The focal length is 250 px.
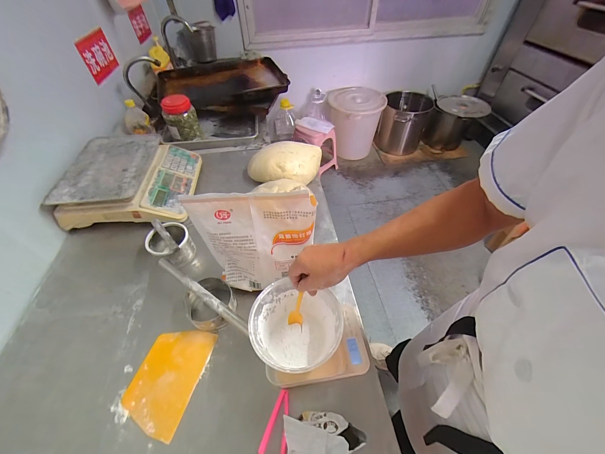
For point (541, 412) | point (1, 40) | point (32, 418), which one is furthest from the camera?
point (1, 40)

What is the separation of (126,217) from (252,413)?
647mm

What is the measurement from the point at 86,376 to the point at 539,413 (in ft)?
2.575

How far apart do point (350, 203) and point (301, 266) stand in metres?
1.693

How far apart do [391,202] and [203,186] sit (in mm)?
1640

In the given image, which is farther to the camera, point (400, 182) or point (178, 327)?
point (400, 182)

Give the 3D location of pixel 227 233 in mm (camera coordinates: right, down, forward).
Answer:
(-152, 13, 511)

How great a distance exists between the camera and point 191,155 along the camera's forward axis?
99.2 centimetres

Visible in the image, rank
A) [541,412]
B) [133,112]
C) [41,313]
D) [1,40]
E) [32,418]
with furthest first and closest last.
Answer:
[1,40] → [133,112] → [41,313] → [32,418] → [541,412]

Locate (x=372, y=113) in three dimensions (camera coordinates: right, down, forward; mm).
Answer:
(613, -992, 2216)

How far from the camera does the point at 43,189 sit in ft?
2.459

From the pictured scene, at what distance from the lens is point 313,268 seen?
43.4 centimetres

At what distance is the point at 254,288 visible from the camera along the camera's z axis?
637 mm

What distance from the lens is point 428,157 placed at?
2601 mm

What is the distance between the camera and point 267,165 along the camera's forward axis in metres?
0.883

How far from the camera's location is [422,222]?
40.8 cm

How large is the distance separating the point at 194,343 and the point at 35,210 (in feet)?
2.063

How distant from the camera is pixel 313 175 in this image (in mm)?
927

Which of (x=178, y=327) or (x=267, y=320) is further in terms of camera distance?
(x=178, y=327)

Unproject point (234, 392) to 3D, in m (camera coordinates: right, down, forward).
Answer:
(-0.141, 0.345, 0.528)

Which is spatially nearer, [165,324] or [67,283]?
[165,324]

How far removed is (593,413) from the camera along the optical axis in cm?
18.8

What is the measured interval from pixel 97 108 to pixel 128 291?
5.354 ft
